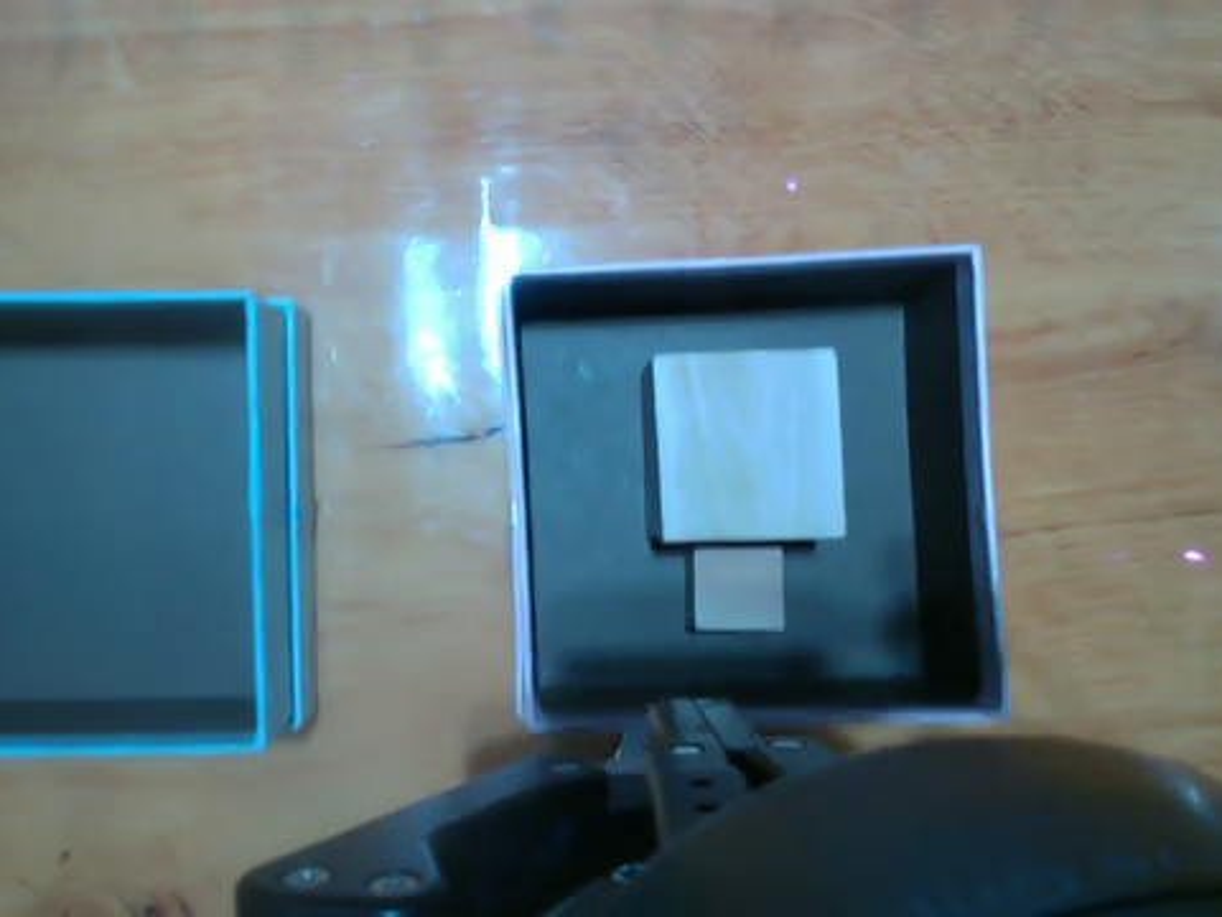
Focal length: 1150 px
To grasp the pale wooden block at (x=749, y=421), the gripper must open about 6 centimeters.
